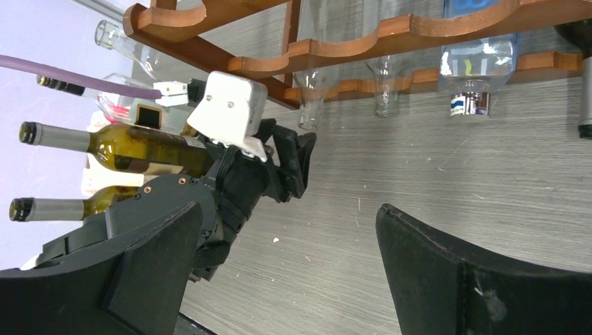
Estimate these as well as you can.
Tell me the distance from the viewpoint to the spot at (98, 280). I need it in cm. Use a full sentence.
The range from the camera to the spot at (98, 280) is 7 centimeters.
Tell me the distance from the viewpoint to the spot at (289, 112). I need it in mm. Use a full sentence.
The depth of the spot at (289, 112) is 495 millimeters.
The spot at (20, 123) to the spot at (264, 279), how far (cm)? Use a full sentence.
The actual distance between the spot at (20, 123) and the spot at (264, 279) is close to 72 centimeters.
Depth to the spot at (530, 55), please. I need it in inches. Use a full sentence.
In camera coordinates, the spot at (530, 55) has a depth of 11 inches.
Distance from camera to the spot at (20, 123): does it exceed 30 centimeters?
Yes
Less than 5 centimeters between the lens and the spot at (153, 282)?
No
